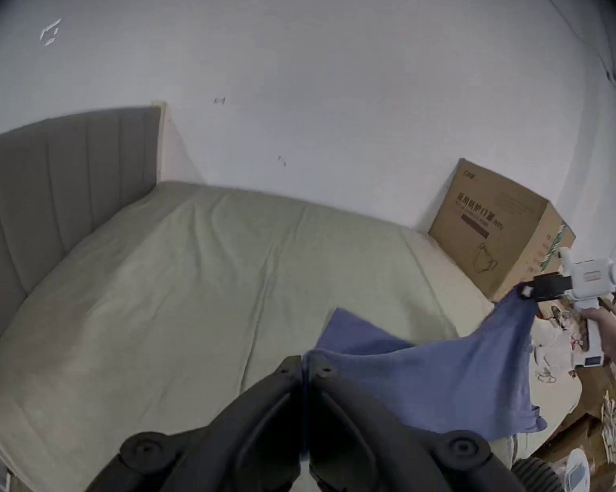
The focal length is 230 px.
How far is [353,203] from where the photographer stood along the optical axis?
113.4 centimetres

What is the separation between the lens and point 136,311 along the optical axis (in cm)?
33.5

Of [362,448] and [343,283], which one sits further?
[343,283]

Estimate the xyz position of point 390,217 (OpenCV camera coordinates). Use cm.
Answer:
(45.6, -16.2, 119.6)

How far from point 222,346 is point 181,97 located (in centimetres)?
103.5

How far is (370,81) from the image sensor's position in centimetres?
82.9

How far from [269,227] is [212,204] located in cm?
26.3

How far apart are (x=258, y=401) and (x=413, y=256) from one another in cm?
91.9

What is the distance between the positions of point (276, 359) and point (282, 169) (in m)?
0.866

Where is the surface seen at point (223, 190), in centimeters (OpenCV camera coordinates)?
(-37.2, -25.1, 95.2)

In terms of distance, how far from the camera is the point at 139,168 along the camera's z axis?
2.301 feet

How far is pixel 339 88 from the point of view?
2.763 ft

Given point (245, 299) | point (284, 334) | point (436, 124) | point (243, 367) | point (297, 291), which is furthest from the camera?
point (436, 124)

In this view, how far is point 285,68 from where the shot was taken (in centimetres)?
77.6

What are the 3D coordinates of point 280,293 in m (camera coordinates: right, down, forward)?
(-0.061, 0.104, 0.488)

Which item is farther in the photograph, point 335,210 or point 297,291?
point 335,210

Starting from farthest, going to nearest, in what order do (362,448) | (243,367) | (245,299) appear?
(245,299) → (243,367) → (362,448)

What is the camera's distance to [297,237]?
0.738 metres

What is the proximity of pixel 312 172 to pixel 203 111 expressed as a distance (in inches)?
22.92

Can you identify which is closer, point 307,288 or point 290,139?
point 307,288

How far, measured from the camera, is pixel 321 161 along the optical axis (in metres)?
1.012

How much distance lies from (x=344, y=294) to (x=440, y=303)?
339mm

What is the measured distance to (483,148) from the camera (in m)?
1.000
